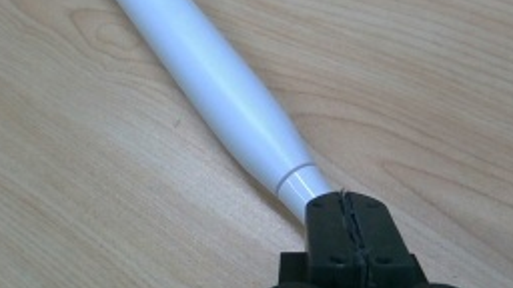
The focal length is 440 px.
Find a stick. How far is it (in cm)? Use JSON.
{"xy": [203, 61], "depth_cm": 15.8}
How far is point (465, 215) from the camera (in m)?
0.142
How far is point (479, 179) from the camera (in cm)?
14.7
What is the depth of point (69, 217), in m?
0.160
